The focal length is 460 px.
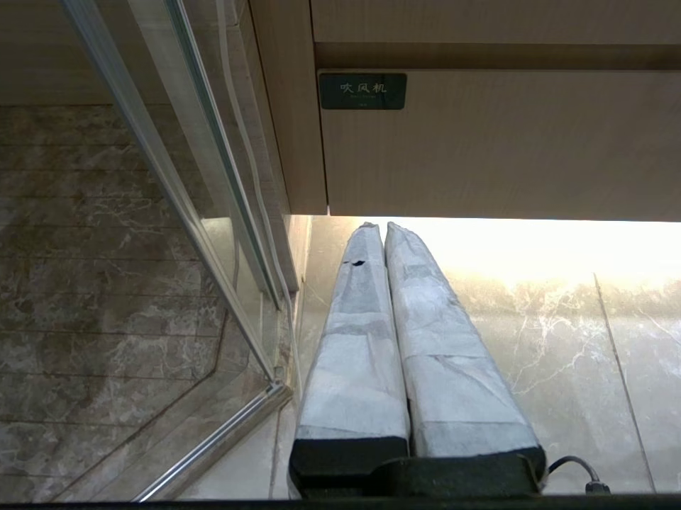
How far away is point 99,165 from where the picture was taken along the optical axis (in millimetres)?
966

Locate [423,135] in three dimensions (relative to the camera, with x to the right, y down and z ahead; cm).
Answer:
(10.2, -14.8, 57.5)

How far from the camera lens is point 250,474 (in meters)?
0.683

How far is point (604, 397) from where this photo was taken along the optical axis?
754 mm

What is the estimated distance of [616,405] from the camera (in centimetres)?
74.6

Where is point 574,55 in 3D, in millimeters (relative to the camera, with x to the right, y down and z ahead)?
(241, -206, 477)

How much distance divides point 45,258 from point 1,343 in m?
0.165

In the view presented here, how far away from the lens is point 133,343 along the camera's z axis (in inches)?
29.91

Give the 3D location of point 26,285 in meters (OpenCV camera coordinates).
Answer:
(-0.556, 0.054, 0.818)

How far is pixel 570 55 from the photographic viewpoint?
0.477 meters

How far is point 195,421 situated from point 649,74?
734 millimetres

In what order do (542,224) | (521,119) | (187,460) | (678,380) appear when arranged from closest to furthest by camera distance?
(521,119) → (187,460) → (678,380) → (542,224)

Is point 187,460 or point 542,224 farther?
point 542,224

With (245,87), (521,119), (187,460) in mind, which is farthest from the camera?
(187,460)

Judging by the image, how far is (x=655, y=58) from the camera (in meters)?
0.479

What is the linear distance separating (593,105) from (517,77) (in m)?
0.104

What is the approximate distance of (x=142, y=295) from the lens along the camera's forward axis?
811mm

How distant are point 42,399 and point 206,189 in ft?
1.714

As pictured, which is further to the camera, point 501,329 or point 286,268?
point 501,329

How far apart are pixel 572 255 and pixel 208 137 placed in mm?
771

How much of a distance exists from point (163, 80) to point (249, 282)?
12.19 inches

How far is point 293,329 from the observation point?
2.675ft

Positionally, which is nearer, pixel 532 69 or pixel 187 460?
pixel 532 69
